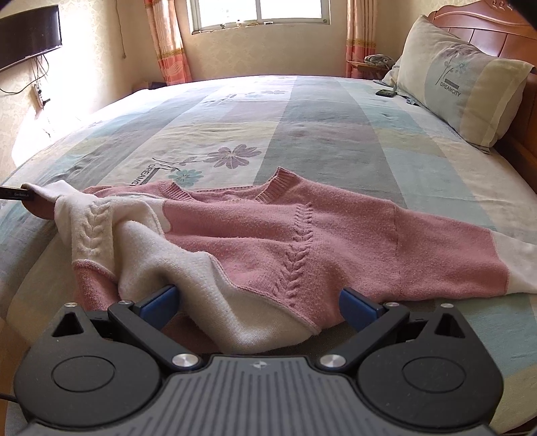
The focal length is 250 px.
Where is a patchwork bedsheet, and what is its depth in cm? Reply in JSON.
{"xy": [226, 132], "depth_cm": 58.5}
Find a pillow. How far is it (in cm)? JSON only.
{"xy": [429, 61], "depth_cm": 59.0}
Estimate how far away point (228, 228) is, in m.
0.27
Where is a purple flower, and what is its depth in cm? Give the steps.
Location: (234, 159)
Opposite edges: (204, 161), (261, 152)
Size in pixels = √((261 - 204)² + (161 - 152)²) = 58 px
True size ≈ 11.4 cm
Depth = focal length × true size / size in pixels = 250 × 11.4 / 58 = 49.1 cm
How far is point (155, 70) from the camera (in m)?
2.21
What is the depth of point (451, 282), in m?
0.21
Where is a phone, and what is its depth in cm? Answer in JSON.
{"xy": [385, 93], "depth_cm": 94.3}
